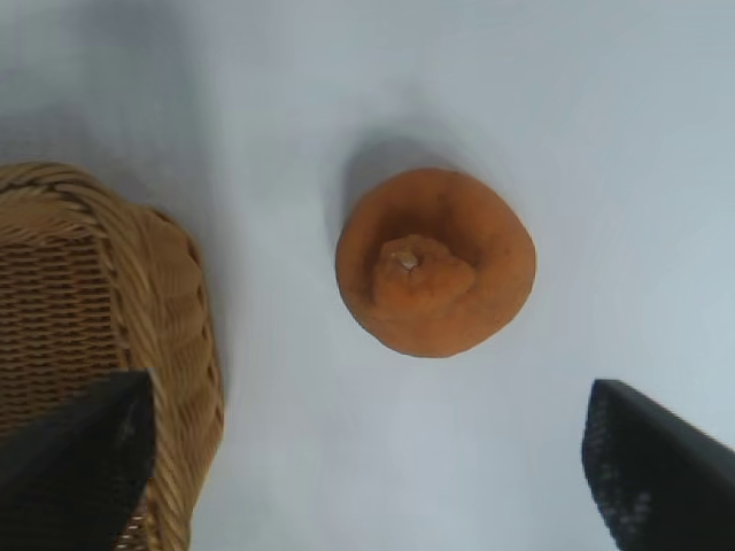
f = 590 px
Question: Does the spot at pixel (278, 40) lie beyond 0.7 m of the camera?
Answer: No

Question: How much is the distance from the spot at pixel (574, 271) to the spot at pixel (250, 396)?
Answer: About 0.176 m

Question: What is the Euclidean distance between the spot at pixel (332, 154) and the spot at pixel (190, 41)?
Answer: About 0.092 m

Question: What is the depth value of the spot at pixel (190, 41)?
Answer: About 0.296 m

